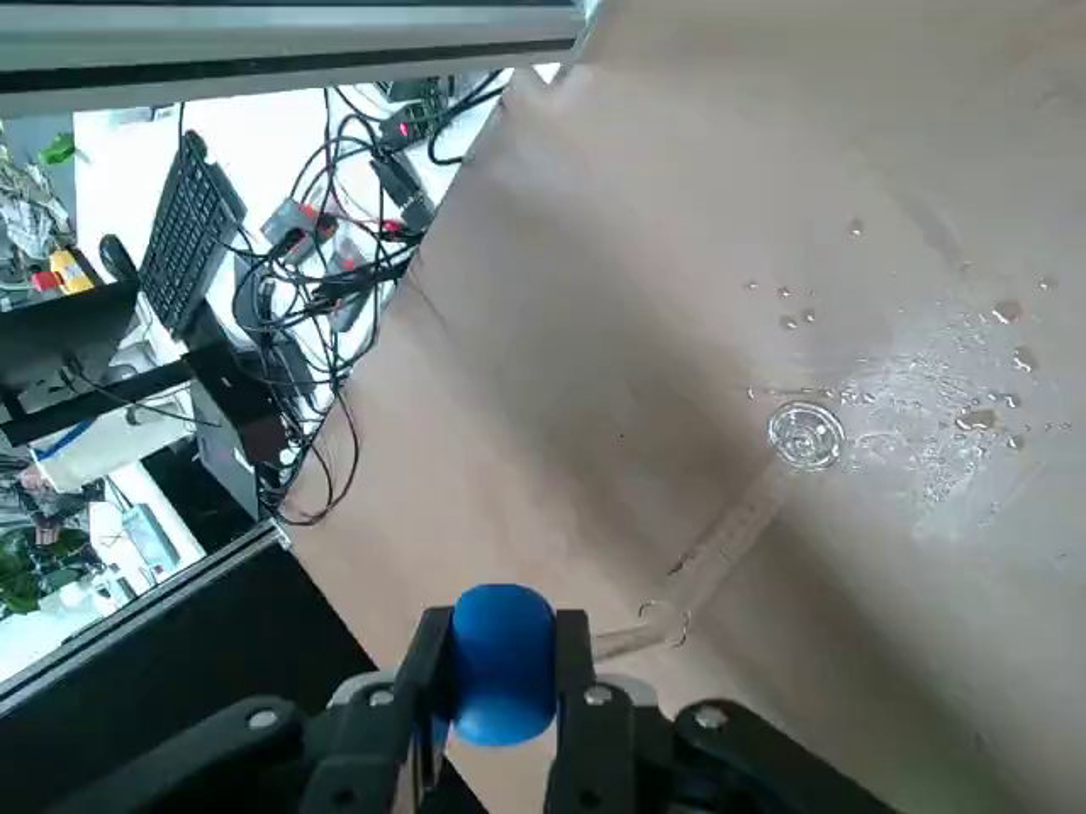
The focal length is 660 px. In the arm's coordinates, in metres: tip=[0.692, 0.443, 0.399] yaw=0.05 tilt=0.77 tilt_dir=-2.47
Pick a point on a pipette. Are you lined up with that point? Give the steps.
Pipette: pixel (504, 694)
Where the gripper would land, going straight down: (909, 247)
Error right in the image ≈ 0.015 m (as if seen from straight overhead; perspective puts the point's pixel left of the landing spot)
Error up in the image ≈ 0.011 m (as if seen from straight overhead; perspective puts the point's pixel below the landing spot)
Image right, in the arm's axes = (cos(yaw), sin(yaw)) = (cos(0.05), sin(0.05)) = (0.999, 0.050)
Image up, in the arm's axes = (-sin(yaw), cos(yaw)) = (-0.050, 0.999)
Move = error right · image right + error up · image up = 0.015 · (0.999, 0.050) + 0.011 · (-0.050, 0.999) = (0.014, 0.012) m
New position = tip + move = (0.692, 0.443) + (0.014, 0.012) = (0.706, 0.455) m
Distance to move = √(0.014² + 0.012²) = 0.018 m
Lined up (within 0.02 m)? 0.018 < 0.02, so yes
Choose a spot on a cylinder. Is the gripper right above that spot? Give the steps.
Cylinder: pixel (805, 436)
Where the gripper would land, going straight down: (909, 247)
Error right in the image ≈ -0.037 m
Error up in the image ≈ -0.163 m
Image right, in the arm's axes = (cos(yaw), sin(yaw)) = (cos(0.05), sin(0.05)) = (0.999, 0.050)
Image up, in the arm's axes = (-sin(yaw), cos(yaw)) = (-0.050, 0.999)
Move = error right · image right + error up · image up = -0.037 · (0.999, 0.050) + (-0.163) · (-0.050, 0.999) = (-0.029, -0.165) m
New position = tip + move = (0.692, 0.443) + (-0.029, -0.165) = (0.663, 0.278) m
Distance to move = √((-0.029)² + (-0.165)²) = 0.168 m
Lined up (within 0.02 m)? 0.168 ≥ 0.02, so no
